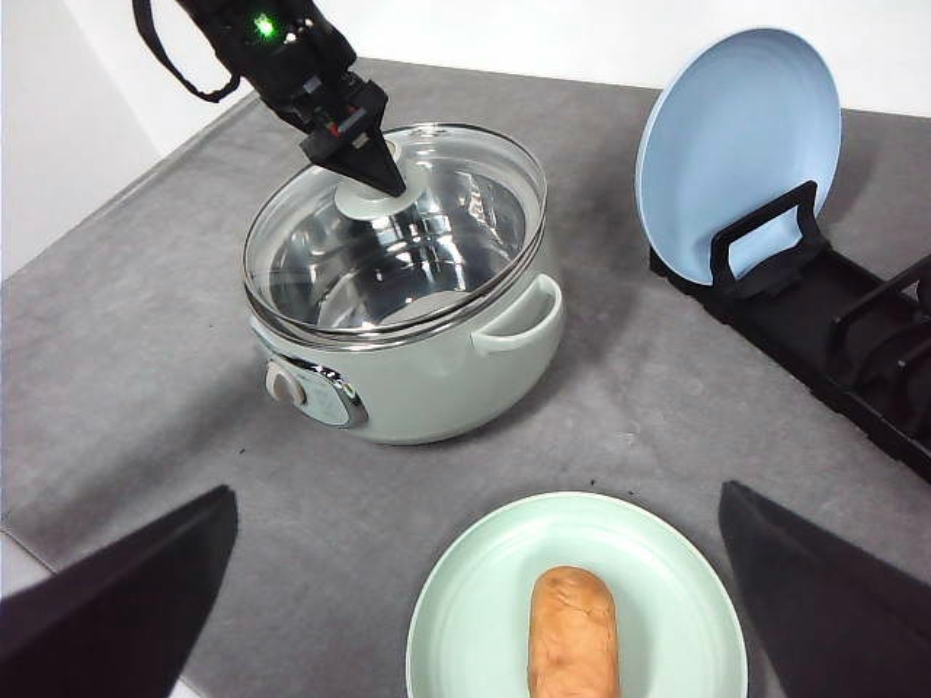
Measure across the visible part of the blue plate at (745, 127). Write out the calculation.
True span: about 19.5 cm
Opposite edges: (638, 213), (833, 82)
Span in the image = sqrt((833 - 638)^2 + (213 - 82)^2) = 235 px
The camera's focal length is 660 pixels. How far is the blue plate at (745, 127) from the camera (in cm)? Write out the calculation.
Distance from the camera = focal length * true span / span in the image = 660 * 19.5 / 235 = 54.8 cm
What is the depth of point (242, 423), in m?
0.590
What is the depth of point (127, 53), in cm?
139.8
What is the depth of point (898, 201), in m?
0.610
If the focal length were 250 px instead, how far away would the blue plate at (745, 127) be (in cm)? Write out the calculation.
Distance from the camera = focal length * true span / span in the image = 250 * 19.5 / 235 = 20.7 cm
